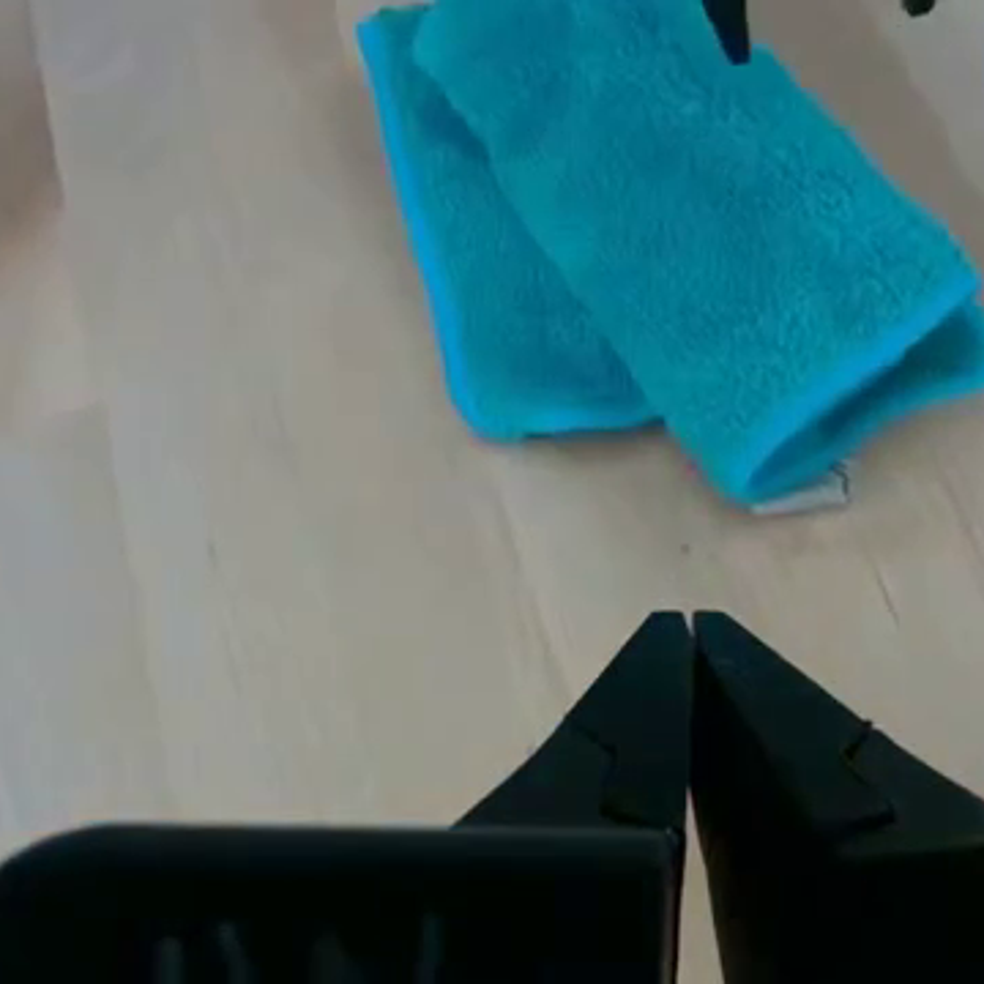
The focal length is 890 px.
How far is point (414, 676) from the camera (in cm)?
20.1
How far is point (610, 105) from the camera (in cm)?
22.0
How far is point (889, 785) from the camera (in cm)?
6.3
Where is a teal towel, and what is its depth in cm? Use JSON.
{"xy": [772, 282], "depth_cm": 19.7}
